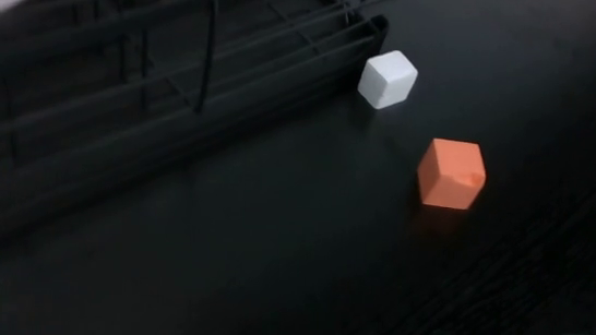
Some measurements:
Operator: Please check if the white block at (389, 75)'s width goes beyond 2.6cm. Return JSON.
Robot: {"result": true}
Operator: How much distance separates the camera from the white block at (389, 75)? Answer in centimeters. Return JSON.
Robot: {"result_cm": 53}
